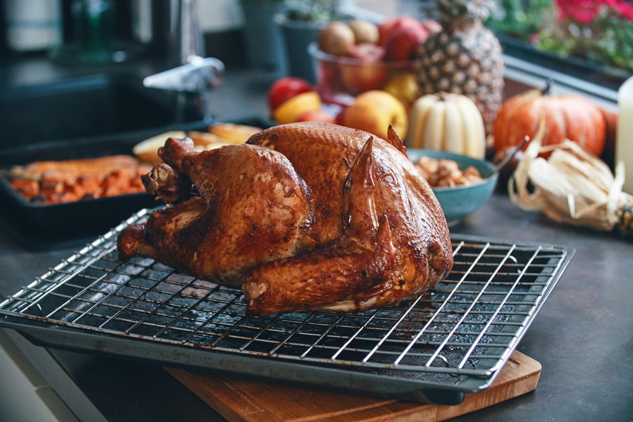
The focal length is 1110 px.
> Report the depth value at the white pumpkin @ (447, 124). Answer in m.
1.7 m
> From this vantage point, how far off is the plant pot @ (299, 45) (m)?
2.2 m
> closest to cam between the teal ceramic bowl @ (461, 194) and the whole cooked turkey @ (297, 219)?
the whole cooked turkey
